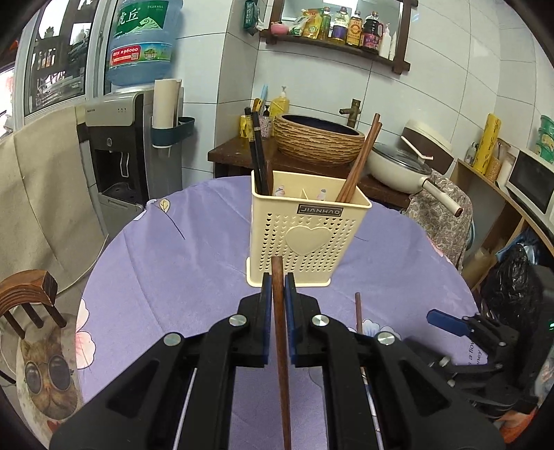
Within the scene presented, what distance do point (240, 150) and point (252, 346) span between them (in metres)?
0.826

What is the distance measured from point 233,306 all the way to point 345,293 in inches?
6.90

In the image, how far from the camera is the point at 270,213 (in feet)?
0.751

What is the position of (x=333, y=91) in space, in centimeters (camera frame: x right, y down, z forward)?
(29.0, -68.9, 91.9)

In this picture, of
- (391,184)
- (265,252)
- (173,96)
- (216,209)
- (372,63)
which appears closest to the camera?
(265,252)

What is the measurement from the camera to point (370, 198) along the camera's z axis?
726 millimetres

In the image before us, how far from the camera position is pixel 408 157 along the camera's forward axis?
2.289 feet

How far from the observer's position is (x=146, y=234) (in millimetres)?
344

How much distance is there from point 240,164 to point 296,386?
0.711 metres

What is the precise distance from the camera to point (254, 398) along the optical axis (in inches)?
6.92

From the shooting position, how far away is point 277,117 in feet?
2.532

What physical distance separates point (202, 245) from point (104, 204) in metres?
0.743

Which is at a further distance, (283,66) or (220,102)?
(283,66)

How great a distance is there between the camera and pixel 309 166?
0.753 metres

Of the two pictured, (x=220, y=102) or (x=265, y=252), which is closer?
(x=265, y=252)

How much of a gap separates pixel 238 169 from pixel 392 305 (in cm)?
68.8

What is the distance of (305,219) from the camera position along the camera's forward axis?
0.779 ft

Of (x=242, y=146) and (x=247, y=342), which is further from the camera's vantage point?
(x=242, y=146)

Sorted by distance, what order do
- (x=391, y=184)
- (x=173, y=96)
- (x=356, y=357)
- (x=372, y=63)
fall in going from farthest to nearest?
(x=372, y=63) > (x=391, y=184) > (x=173, y=96) > (x=356, y=357)

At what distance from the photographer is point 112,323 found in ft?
0.662

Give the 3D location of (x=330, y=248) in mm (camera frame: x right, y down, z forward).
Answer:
(70, 31, 275)

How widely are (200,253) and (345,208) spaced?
0.786ft

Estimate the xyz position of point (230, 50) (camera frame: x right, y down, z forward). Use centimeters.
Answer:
(-18.2, -68.1, 61.0)
